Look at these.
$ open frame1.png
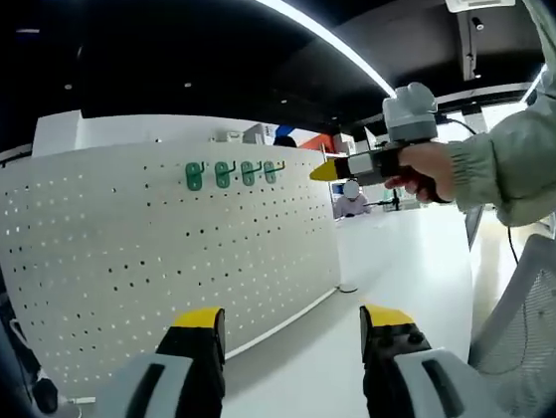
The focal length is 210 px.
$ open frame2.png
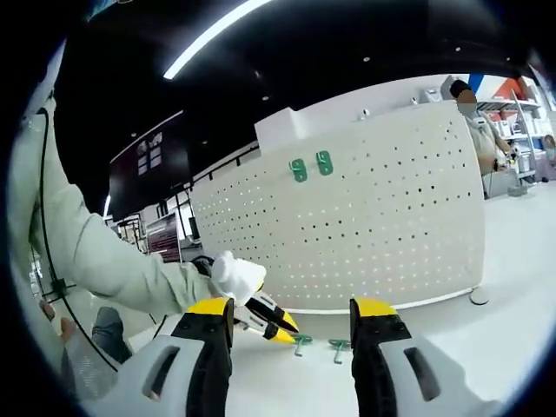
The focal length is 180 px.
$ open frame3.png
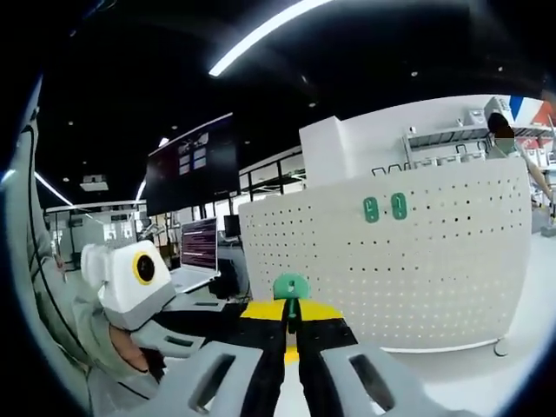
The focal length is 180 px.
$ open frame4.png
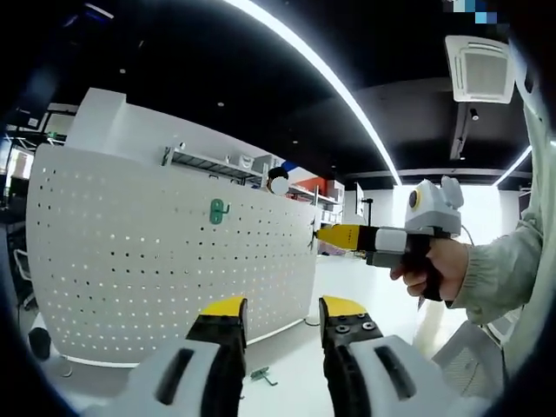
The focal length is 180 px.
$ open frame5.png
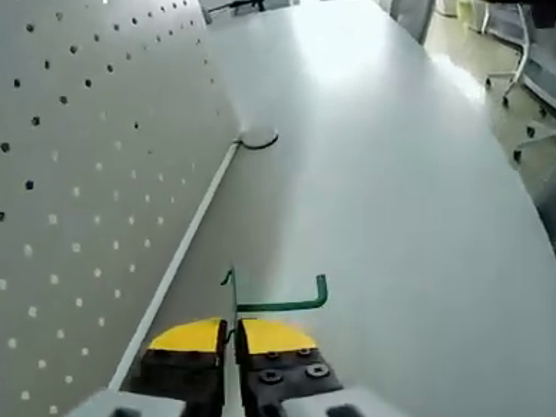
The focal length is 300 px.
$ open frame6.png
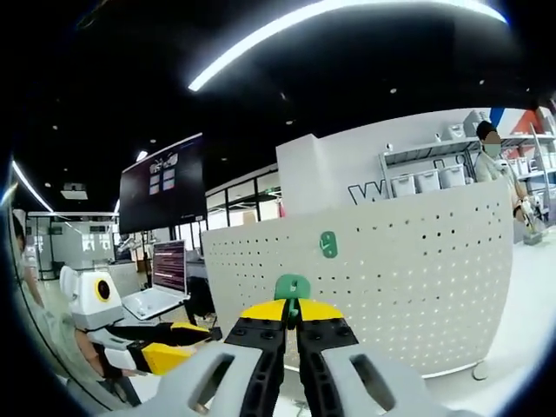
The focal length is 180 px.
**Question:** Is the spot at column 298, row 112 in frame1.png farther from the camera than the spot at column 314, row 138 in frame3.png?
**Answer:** Yes

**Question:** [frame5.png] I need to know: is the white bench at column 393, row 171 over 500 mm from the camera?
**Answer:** No

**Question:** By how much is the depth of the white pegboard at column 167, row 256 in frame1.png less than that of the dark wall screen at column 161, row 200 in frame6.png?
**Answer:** 365 mm

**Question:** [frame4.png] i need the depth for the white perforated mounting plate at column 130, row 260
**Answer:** 199 mm

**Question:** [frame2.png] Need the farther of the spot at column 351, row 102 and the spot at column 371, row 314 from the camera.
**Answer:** The spot at column 351, row 102

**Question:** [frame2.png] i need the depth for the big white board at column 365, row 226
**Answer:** 304 mm

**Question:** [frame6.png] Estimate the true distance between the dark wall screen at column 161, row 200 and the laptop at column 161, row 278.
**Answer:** 385 mm

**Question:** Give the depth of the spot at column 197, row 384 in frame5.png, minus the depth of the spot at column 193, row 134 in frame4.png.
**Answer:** -2431 mm

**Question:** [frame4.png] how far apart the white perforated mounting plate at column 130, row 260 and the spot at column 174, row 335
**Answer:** 158 mm

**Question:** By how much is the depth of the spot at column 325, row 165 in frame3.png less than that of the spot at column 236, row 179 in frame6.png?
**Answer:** 1788 mm

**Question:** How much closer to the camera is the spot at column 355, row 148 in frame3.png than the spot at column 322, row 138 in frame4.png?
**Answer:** 677 mm

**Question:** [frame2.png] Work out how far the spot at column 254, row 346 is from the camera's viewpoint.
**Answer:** 294 mm

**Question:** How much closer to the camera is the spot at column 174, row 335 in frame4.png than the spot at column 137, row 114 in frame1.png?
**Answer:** 1957 mm

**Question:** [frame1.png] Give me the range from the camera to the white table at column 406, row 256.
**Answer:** 620 mm

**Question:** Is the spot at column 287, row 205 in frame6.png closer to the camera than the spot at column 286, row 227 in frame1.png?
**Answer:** No

